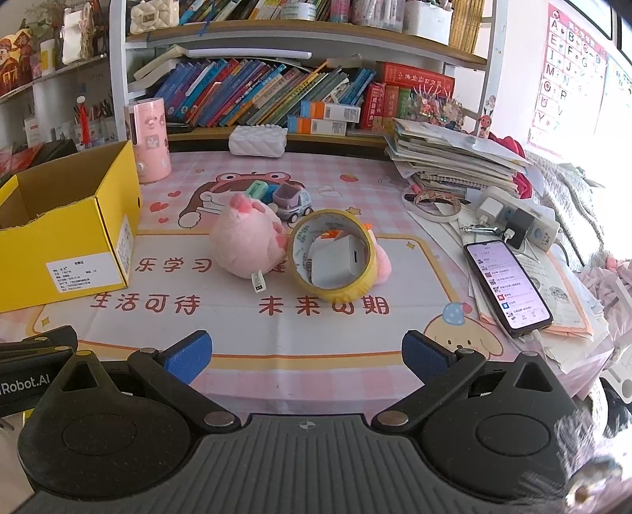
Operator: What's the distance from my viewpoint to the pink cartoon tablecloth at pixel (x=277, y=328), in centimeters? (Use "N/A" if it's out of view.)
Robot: 27.1 cm
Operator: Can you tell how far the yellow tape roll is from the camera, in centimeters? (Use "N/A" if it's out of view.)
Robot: 29.4 cm
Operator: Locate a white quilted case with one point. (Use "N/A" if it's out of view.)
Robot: (x=259, y=142)
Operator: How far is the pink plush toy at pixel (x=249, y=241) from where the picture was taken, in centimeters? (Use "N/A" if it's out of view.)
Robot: 28.1 cm
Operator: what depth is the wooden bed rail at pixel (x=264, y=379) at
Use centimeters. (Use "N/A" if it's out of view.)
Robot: N/A
